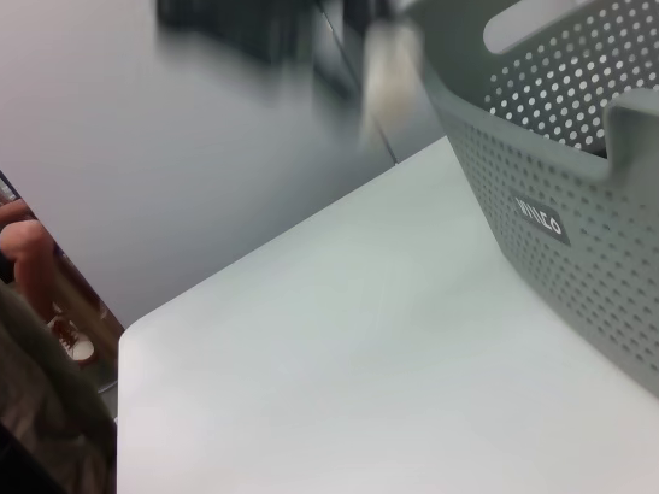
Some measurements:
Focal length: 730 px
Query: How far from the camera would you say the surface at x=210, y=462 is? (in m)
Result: 0.509 m
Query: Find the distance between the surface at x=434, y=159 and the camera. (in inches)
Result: 29.2 in
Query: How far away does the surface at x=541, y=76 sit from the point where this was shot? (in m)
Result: 0.534 m
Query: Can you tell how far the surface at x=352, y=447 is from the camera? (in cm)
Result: 45.2 cm
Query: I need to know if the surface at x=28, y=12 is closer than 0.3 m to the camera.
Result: nope
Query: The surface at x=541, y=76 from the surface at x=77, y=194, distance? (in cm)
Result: 55.1 cm
